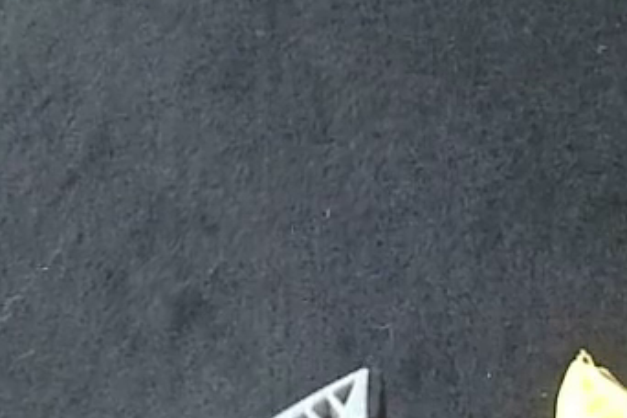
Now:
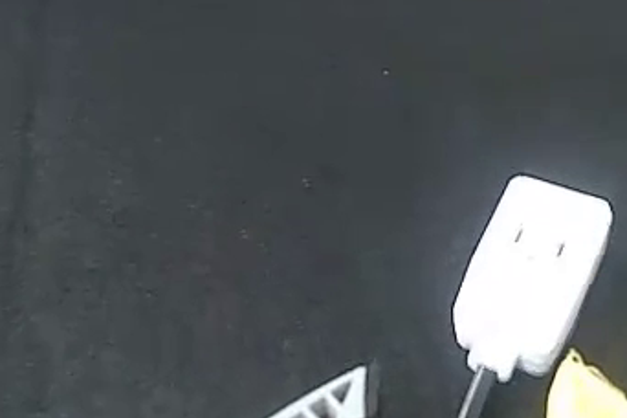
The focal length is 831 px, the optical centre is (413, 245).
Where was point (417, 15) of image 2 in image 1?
out of view
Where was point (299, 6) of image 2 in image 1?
out of view
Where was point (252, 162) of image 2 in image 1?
out of view
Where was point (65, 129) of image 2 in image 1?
out of view
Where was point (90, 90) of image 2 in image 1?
out of view
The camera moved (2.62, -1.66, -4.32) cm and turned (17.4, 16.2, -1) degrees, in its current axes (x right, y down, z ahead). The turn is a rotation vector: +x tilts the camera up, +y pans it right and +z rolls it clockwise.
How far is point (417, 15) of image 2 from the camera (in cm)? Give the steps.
Same point in image 1: out of view, so can't triangulate
Depth by eye ≈ 36.8 cm
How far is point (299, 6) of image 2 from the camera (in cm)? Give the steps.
Same point in image 1: out of view, so can't triangulate
Depth by eye ≈ 37.4 cm
